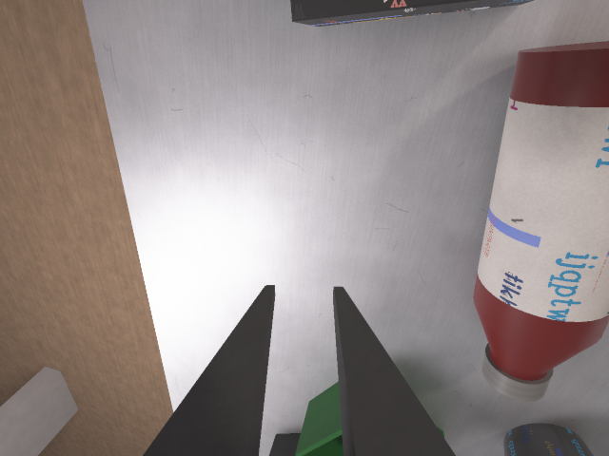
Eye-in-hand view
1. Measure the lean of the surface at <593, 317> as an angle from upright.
67 degrees
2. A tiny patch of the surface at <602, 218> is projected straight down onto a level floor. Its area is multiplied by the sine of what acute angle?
89 degrees
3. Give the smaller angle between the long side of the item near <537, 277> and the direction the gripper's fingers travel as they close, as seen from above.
84 degrees
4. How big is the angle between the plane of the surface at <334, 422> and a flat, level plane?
90 degrees
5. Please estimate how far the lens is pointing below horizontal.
58 degrees
